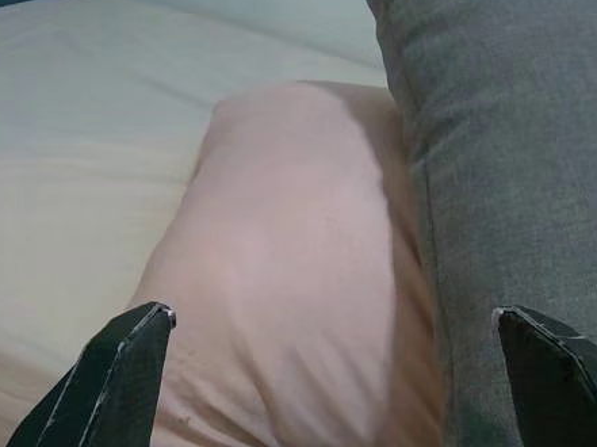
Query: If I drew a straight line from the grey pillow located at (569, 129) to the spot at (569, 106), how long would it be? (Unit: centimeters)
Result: 1.5 cm
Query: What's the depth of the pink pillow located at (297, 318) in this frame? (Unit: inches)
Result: 10.9 in
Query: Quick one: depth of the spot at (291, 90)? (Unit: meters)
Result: 0.482 m
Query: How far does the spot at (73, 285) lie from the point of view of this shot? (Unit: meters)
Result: 0.404 m
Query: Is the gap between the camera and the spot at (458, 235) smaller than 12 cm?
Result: no
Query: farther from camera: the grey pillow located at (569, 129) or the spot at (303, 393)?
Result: the spot at (303, 393)
